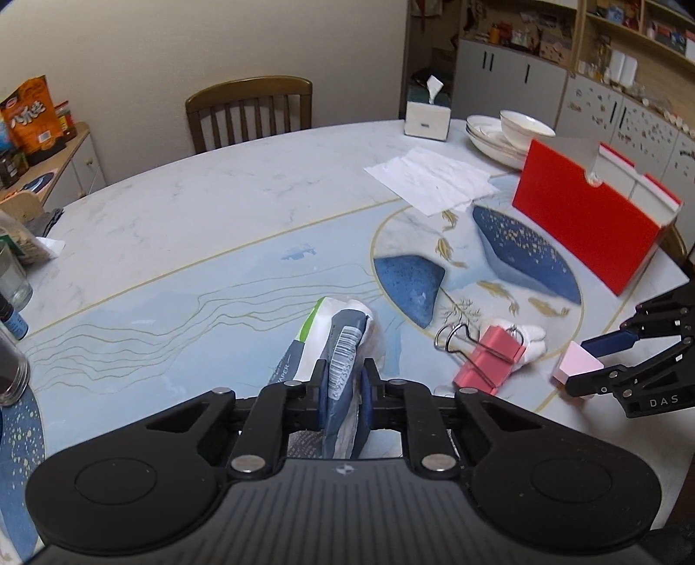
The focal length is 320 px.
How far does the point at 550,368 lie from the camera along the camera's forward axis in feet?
0.781

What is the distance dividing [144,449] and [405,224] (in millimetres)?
353

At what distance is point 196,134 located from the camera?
3.202 ft

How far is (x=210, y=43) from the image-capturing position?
80.0 cm

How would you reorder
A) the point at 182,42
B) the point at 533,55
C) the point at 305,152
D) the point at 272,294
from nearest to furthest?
the point at 272,294 → the point at 305,152 → the point at 182,42 → the point at 533,55

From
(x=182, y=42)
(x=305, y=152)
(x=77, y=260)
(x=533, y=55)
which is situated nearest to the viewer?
(x=77, y=260)

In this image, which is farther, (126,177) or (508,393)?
(126,177)

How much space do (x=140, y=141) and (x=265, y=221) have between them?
3.095 ft

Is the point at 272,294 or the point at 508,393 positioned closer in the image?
the point at 508,393

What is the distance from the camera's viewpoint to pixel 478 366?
8.17 inches

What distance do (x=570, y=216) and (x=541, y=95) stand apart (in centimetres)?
206.3

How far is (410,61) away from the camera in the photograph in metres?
2.546

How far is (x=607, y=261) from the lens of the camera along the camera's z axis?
303 millimetres

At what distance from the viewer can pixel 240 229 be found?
1.172 ft

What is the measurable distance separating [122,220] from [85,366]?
24.2cm

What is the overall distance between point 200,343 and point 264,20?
3.803 feet

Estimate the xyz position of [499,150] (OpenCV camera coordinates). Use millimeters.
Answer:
(268, -243, 483)

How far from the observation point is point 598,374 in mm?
175

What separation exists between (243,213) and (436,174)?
0.939ft

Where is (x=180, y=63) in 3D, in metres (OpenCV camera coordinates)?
(-0.553, -0.764, 0.799)

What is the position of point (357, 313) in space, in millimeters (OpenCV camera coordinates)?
(6, 11, 155)

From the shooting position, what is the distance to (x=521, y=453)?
57mm
